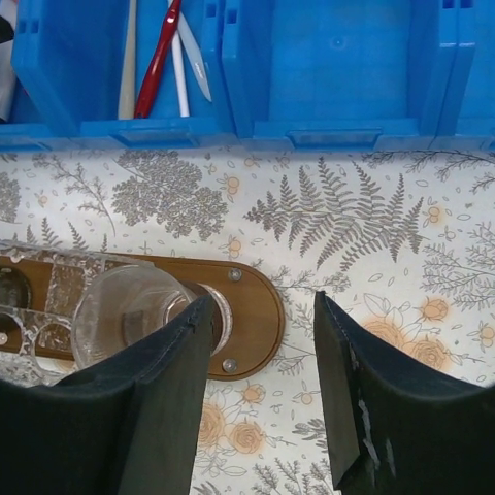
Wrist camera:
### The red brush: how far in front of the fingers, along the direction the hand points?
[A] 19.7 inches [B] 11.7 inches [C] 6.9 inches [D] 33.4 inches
[B]

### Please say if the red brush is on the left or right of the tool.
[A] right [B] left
[B]

